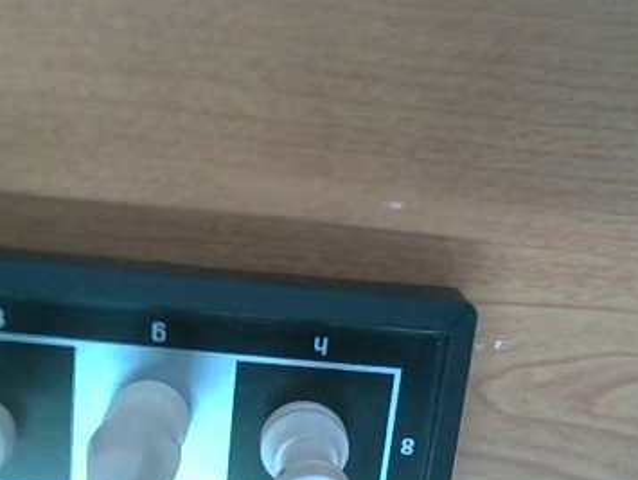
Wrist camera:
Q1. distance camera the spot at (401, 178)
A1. 5.9in, roughly.

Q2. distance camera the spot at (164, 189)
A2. 5.8in, roughly.

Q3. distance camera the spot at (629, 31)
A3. 5.9in, roughly.

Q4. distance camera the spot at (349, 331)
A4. 5.4in, roughly.

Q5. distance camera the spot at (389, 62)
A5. 5.8in, roughly.

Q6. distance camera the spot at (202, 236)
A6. 5.9in, roughly.

